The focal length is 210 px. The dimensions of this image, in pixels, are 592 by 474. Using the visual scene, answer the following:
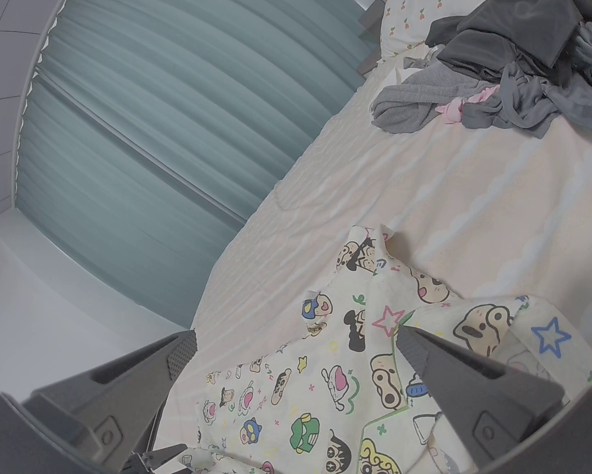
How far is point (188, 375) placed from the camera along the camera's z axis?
2.032ft

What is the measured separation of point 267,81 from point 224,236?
1148 millimetres

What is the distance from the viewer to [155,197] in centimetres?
141.6

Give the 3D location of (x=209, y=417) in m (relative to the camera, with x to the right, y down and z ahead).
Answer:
(-0.177, 0.377, 0.344)

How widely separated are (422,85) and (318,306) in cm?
40.2

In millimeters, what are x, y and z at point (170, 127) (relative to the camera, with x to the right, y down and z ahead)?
(-847, -727, 1188)

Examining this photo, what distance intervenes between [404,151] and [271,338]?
1.331ft

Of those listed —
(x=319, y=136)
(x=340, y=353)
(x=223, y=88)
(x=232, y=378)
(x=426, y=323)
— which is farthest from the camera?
(x=223, y=88)

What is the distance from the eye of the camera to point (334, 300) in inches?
9.19

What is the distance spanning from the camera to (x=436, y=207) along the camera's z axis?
0.224 meters

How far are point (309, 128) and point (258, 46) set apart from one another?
0.621 meters

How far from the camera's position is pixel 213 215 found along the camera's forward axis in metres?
1.533

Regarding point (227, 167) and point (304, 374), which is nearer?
point (304, 374)

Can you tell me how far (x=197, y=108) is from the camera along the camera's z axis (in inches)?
45.28

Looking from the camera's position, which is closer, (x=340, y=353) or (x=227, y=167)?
(x=340, y=353)

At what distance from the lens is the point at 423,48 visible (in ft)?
1.531

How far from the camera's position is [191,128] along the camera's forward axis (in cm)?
120.8

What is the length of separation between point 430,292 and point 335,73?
148.3 cm

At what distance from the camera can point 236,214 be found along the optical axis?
154.6cm

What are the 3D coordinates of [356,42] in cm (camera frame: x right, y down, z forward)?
(41.4, -128.2, 106.1)

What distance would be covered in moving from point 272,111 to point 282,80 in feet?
0.675

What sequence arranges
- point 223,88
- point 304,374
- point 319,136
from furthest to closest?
point 223,88 > point 319,136 > point 304,374

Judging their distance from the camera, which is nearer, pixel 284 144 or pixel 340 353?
pixel 340 353
